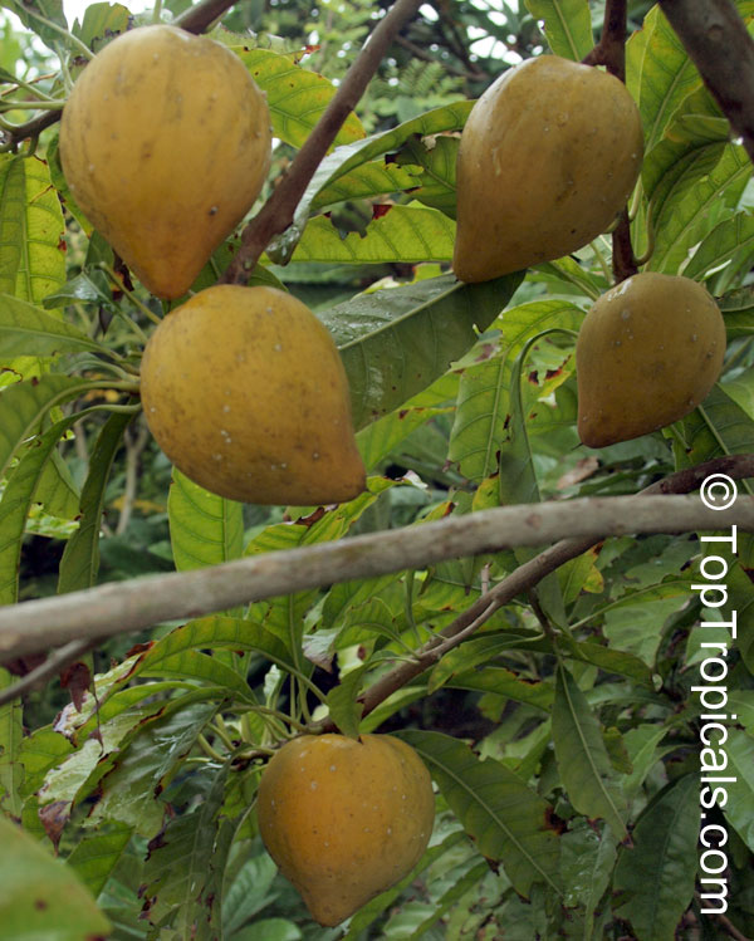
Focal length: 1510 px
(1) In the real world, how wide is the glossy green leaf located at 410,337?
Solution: 0.045 m.
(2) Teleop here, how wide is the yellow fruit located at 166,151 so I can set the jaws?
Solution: 0.069 m.
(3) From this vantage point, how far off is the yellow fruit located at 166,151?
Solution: 0.496 m.
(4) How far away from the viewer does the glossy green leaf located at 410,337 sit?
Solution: 0.669 m.
